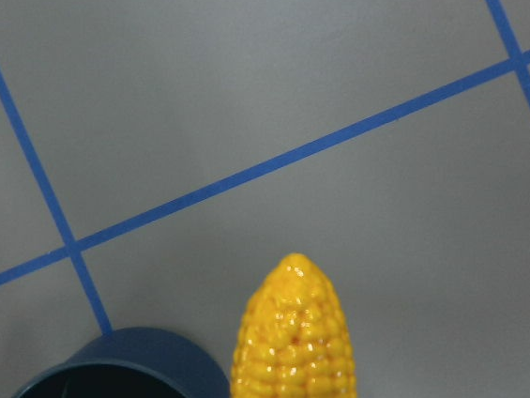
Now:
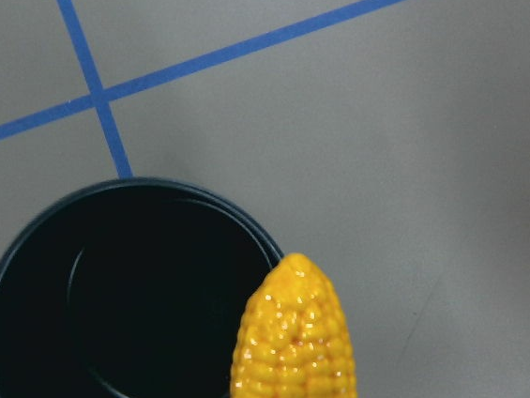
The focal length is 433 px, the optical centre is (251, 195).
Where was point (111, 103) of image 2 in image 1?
[83, 254]
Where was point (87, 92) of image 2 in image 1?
[62, 244]
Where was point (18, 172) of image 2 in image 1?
[13, 314]
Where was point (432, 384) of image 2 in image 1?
out of view
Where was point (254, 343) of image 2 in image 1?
moved
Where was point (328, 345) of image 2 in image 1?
moved
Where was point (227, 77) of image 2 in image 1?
[178, 226]
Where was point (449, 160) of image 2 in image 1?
[378, 289]
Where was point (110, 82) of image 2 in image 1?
[80, 235]
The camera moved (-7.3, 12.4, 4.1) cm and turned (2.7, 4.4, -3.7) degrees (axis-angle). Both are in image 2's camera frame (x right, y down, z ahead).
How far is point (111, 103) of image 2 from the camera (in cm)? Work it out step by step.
In image 1: (83, 254)
Lens distortion: small
With the camera's turn undone = (83, 254) rotated by (-2.7, -4.4, 3.7) degrees = (38, 265)
Disparity in y = 265 - 103 = 162 px
Pixels from centre = 265 - 195 = 70 px
Depth = (focal length × move down - pixels from centre × move ahead) / disparity = (433 × 12.4 - 70 × 4.1) / 162 = (5369.2 - 287) / 162 = 5082.2 / 162 = 31.4 cm
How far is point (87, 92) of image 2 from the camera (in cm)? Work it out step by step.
In image 1: (62, 244)
Lens distortion: small
With the camera's turn undone = (62, 244) rotated by (-2.7, -4.4, 3.7) degrees = (16, 253)
Disparity in y = 253 - 92 = 161 px
Pixels from centre = 253 - 195 = 58 px
Depth = (focal length × move down - pixels from centre × move ahead) / disparity = (433 × 12.4 - 58 × 4.1) / 161 = (5369.2 - 237.8) / 161 = 5131.4 / 161 = 31.9 cm
